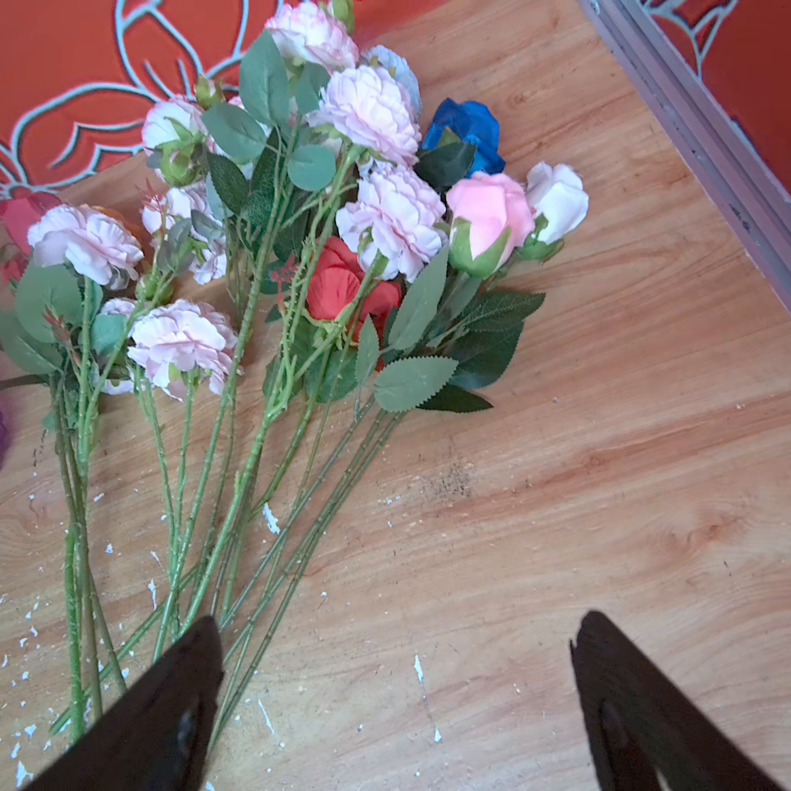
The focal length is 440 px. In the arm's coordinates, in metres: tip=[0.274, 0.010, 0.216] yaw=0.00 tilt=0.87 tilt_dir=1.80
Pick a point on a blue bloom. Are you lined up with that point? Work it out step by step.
Blue bloom: pixel (470, 119)
Where the gripper would land, going straight down: (481, 589)
Error right in the image: about 0.019 m (measured in the arm's xy plane; from this camera angle, the point appears left of the landing spot)
Error up in the image: about 0.299 m
Image right, in the arm's axes = (cos(yaw), sin(yaw)) = (cos(0.00), sin(0.00)) = (1.000, 0.000)
Image up, in the arm's axes = (-sin(yaw), cos(yaw)) = (0.000, 1.000)
Move = error right * image right + error up * image up = 0.019 * (1.000, 0.000) + 0.299 * (0.000, 1.000) = (0.019, 0.299) m
Target = tip + move = (0.274, 0.010) + (0.019, 0.299) = (0.293, 0.309) m
Distance to move = sqrt(0.019^2 + 0.299^2) = 0.300 m
Lined up (within 0.02 m)? 0.300 >= 0.02, so no
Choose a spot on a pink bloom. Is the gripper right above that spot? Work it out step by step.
Pink bloom: pixel (185, 336)
Where the gripper would land, going straight down: (481, 589)
Error right in the image: about -0.191 m
Error up in the image: about 0.156 m
Image right, in the arm's axes = (cos(yaw), sin(yaw)) = (cos(0.00), sin(0.00)) = (1.000, 0.000)
Image up, in the arm's axes = (-sin(yaw), cos(yaw)) = (0.000, 1.000)
Move = error right * image right + error up * image up = -0.191 * (1.000, 0.000) + 0.156 * (0.000, 1.000) = (-0.191, 0.156) m
Target = tip + move = (0.274, 0.010) + (-0.191, 0.156) = (0.083, 0.166) m
Distance to move = sqrt((-0.191)^2 + 0.156^2) = 0.247 m
Lined up (within 0.02 m)? 0.247 >= 0.02, so no
